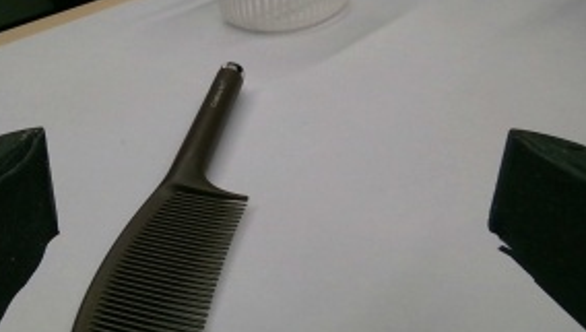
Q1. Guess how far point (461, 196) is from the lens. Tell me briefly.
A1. Measured from the camera, point (461, 196) is 229 mm away.

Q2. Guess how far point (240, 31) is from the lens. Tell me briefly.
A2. Measured from the camera, point (240, 31) is 388 mm away.

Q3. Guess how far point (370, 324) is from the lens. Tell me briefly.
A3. Measured from the camera, point (370, 324) is 176 mm away.

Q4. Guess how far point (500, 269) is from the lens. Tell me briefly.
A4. Measured from the camera, point (500, 269) is 196 mm away.

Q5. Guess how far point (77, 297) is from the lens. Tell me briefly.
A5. Measured from the camera, point (77, 297) is 182 mm away.

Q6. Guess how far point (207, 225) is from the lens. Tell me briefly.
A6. Measured from the camera, point (207, 225) is 206 mm away.

